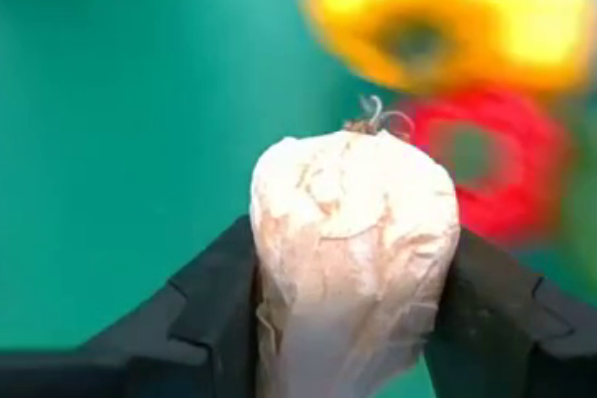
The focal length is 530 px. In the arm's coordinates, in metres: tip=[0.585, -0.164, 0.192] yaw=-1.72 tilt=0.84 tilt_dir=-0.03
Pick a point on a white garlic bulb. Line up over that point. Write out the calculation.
White garlic bulb: at (349, 250)
Spot straight below the gripper: (323, 240)
Offset right in the picture ≈ 0.004 m
Offset up in the picture ≈ -0.009 m
Picture right, in the arm's axes = (cos(yaw), sin(yaw)) = (cos(-1.72), sin(-1.72)) = (-0.149, -0.989)
Picture up, in the arm's axes = (-sin(yaw), cos(yaw)) = (0.989, -0.149)
Move = offset right × picture right + offset up × picture up = 0.004 × (-0.149, -0.989) + (-0.009) × (0.989, -0.149) = (-0.009, -0.003) m
New position = tip + move = (0.585, -0.164) + (-0.009, -0.003) = (0.576, -0.167) m
Length of the move = √((-0.009)² + (-0.003)²) = 0.009 m
Lined up before the move (within 0.02 m)? 0.009 < 0.02, so yes
